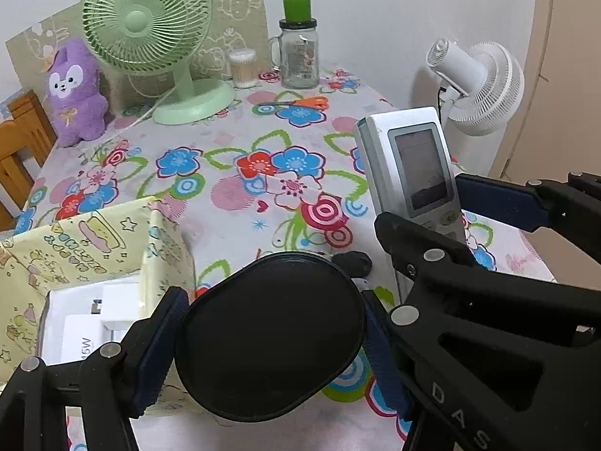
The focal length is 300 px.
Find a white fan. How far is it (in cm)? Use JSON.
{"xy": [483, 85], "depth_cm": 56.1}
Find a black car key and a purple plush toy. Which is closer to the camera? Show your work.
Black car key: pixel (355, 261), depth ≈ 27.4 cm
Purple plush toy: pixel (76, 95), depth ≈ 45.9 cm
Comparison: 27.4 < 45.9
Closer to the camera: black car key
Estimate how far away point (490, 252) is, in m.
0.261
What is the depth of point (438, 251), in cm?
8.1
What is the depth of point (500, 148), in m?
1.022
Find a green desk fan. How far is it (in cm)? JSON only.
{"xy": [150, 22], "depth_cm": 32.9}
